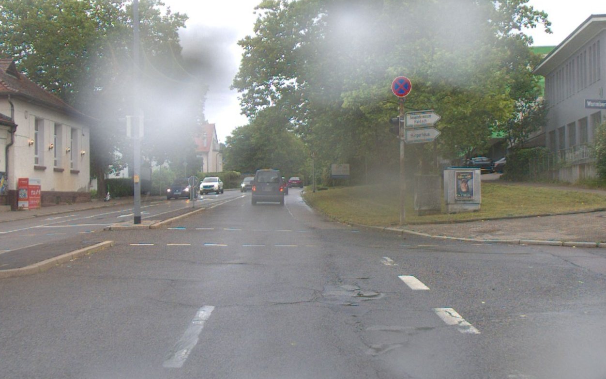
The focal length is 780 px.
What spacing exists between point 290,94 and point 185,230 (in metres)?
26.0

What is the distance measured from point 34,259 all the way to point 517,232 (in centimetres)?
1249

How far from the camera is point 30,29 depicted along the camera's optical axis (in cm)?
5024

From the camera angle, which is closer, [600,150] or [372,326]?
[372,326]

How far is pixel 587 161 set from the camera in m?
39.8

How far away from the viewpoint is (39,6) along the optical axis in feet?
165

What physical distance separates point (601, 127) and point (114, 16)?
34361mm

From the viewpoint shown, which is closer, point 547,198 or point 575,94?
point 547,198

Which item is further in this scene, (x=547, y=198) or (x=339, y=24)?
(x=339, y=24)

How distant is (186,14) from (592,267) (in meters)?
48.2

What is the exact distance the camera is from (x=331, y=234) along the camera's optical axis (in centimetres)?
2071

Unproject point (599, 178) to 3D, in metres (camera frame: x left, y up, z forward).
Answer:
(-14.28, 0.53, 37.67)

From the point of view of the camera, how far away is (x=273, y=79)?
44282 mm

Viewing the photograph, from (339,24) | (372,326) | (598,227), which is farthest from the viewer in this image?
(339,24)

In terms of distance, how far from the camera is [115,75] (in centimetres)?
5713

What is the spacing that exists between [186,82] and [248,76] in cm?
1253

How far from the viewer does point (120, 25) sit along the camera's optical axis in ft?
170

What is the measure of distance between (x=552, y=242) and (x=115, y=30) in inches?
1577

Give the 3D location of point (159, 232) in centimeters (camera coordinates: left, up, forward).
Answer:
(364, -105, 1986)

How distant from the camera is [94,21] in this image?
55.1 metres

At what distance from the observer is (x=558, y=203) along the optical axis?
86.0 feet

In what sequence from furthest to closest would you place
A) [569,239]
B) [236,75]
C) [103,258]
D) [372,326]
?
[236,75], [569,239], [103,258], [372,326]

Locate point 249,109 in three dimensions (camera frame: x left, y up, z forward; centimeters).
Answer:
(321, 463, 4738)
